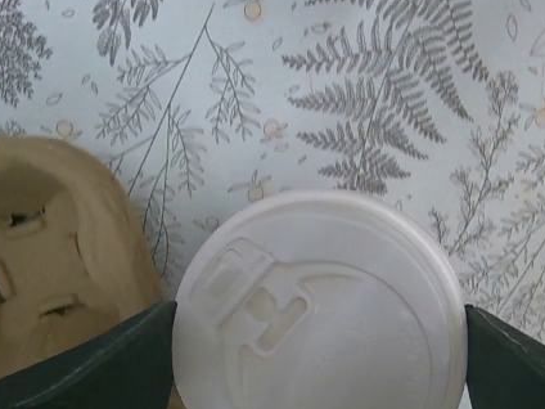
Input: how much distance between gripper fingers and the brown pulp cup carrier
a) 10 inches b) 6 inches
Output: b)
